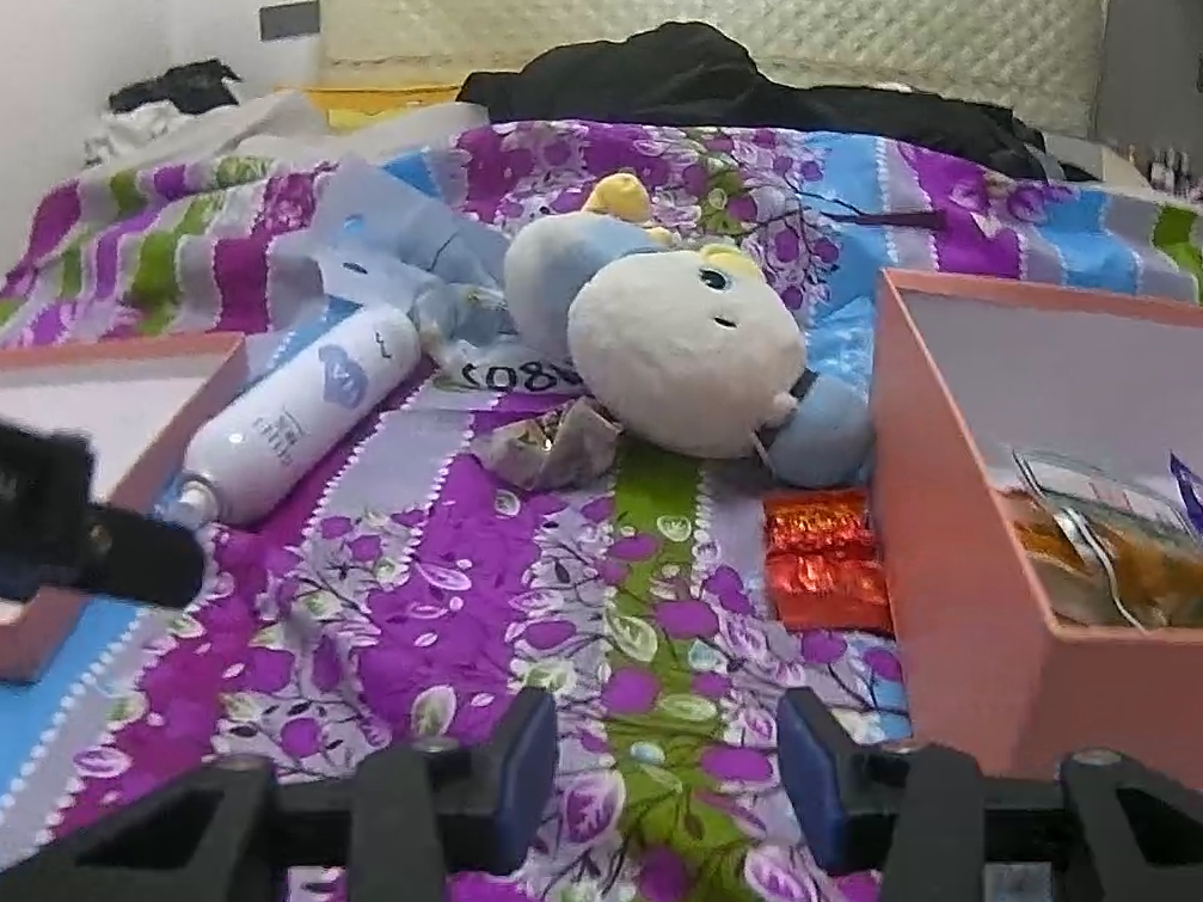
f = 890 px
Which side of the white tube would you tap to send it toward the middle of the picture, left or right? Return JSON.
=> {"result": "left"}
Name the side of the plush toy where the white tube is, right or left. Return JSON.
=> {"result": "left"}
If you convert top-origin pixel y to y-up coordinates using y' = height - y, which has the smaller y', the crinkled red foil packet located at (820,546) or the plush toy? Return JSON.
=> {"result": "the crinkled red foil packet"}
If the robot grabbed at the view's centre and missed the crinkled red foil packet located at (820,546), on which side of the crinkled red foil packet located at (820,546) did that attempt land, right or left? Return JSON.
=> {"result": "left"}
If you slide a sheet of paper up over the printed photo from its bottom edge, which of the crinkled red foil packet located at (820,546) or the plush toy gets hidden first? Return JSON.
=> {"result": "the crinkled red foil packet"}
